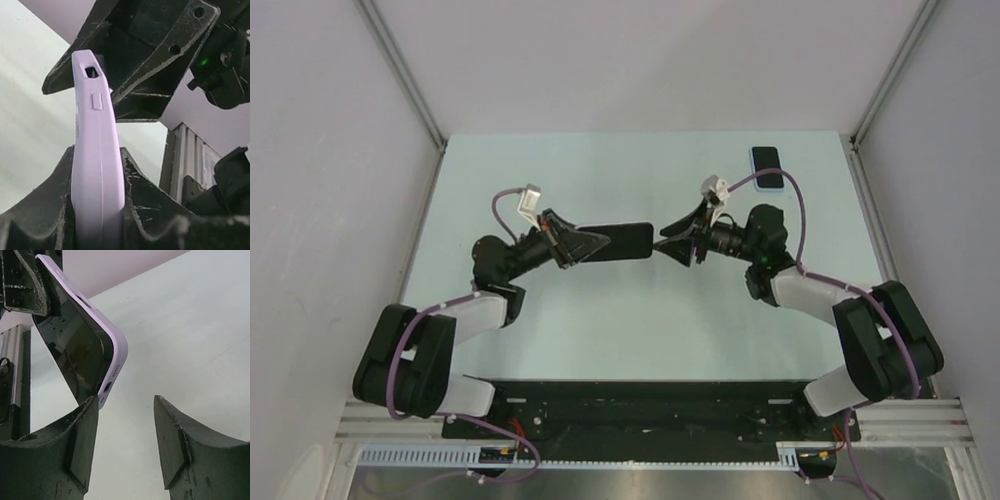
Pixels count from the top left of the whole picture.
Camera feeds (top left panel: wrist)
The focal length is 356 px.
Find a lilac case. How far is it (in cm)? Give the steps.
Location: (96, 159)
Opposite edges: (71, 186), (123, 186)
Span in pixels = 123 - 71 = 52 px
Real span ~ 1.4 cm
Distance = focal length * real span / span in pixels = 356 * 1.4 / 52 = 9.6 cm
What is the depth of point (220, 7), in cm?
33.4
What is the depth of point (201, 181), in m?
0.727
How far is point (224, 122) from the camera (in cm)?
87.0
